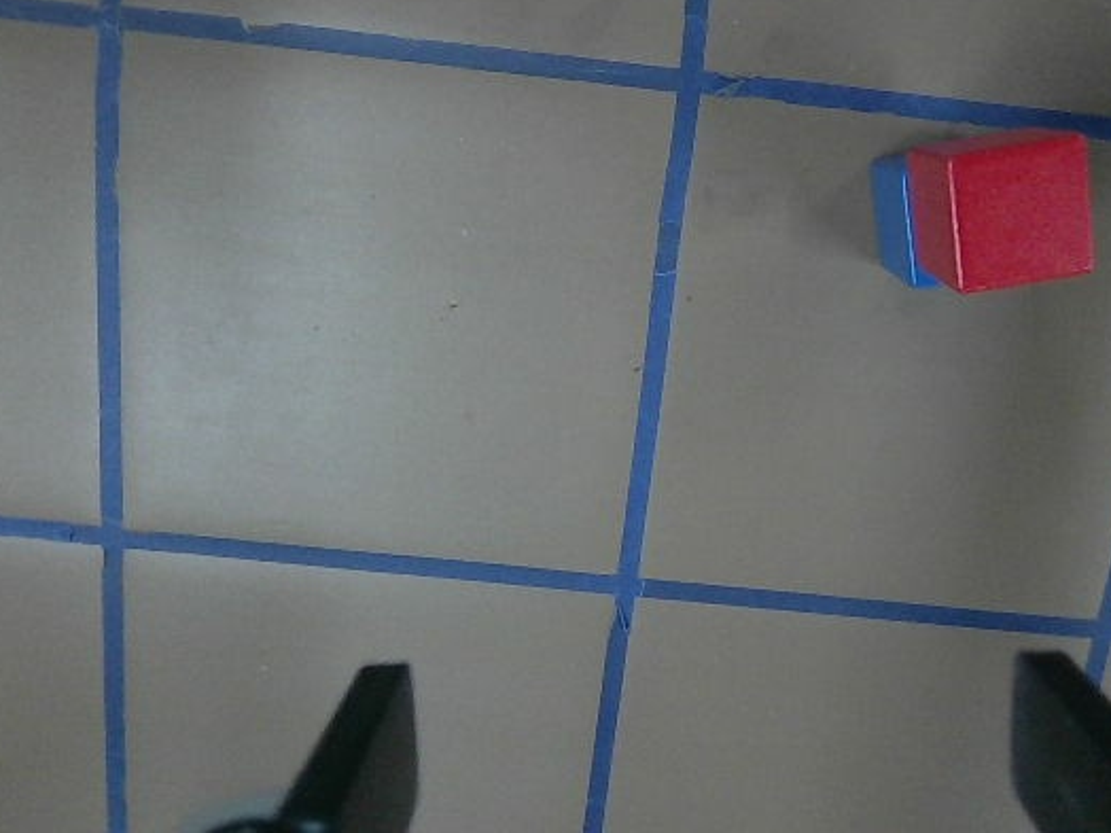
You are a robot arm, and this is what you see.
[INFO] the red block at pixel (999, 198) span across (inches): 2
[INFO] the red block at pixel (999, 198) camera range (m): 0.34
